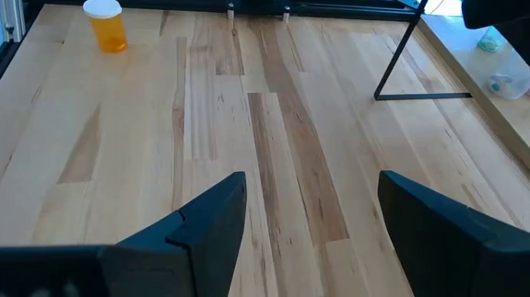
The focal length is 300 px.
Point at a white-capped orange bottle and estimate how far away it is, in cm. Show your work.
Position in the image: (101, 7)
Edges: (93, 30), (121, 18)
Size in the image = sqrt((121 - 93)^2 + (30 - 18)^2) = 30 px
Real size: about 4.1 cm
Distance from the camera = focal length * real size / size in the image = 300 * 4.1 / 30 = 41.0 cm
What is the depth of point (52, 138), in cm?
33.5
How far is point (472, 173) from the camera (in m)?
0.410
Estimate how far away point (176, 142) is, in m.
0.362
